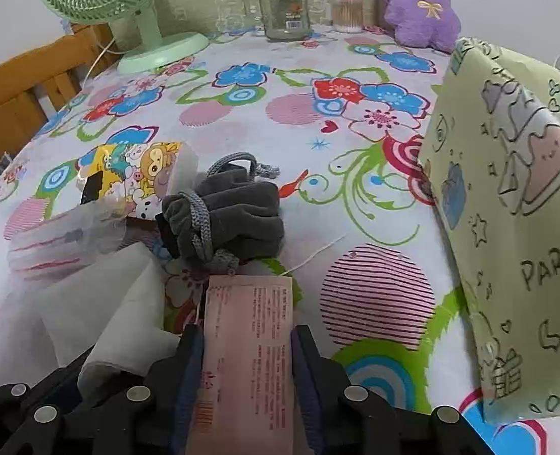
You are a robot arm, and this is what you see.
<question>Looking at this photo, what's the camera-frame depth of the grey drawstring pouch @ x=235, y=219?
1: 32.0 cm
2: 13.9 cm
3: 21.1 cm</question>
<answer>2</answer>
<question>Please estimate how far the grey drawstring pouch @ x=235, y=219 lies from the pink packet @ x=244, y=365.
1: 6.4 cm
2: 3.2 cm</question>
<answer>1</answer>
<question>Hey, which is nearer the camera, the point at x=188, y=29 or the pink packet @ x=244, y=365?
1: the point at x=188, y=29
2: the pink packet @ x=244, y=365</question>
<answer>2</answer>
